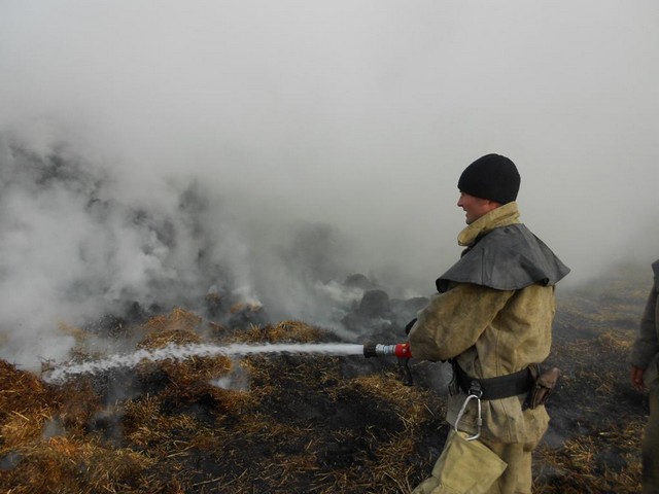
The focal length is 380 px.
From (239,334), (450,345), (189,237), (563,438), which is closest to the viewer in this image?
(450,345)

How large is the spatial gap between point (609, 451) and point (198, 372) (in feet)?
16.3

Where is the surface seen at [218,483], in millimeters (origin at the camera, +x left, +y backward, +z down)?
(992, -3381, 2117)

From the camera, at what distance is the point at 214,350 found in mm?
5668

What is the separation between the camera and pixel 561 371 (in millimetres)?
6262

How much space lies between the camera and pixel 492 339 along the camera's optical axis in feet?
7.45

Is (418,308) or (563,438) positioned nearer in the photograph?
(563,438)

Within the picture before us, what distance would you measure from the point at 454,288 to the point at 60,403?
428 cm

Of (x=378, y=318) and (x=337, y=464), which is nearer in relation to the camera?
(x=337, y=464)

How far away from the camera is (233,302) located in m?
8.46

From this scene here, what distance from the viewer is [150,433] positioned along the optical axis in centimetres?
396

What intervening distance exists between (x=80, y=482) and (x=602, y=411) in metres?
6.13

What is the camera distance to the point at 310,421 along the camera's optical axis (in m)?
4.39

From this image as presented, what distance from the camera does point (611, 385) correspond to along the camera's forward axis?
5.78 metres

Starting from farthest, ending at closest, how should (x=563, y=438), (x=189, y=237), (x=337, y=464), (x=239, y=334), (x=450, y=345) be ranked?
(x=189, y=237) > (x=239, y=334) > (x=563, y=438) > (x=337, y=464) > (x=450, y=345)

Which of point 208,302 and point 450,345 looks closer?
point 450,345

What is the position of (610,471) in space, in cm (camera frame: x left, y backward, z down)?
(-289, -389, 232)

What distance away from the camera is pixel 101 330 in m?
6.40

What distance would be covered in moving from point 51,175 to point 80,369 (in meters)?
5.76

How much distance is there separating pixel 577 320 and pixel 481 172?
31.8 ft

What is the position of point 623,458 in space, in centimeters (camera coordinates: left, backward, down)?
(-320, -411, 231)

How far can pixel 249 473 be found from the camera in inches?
138

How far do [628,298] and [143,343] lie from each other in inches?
577
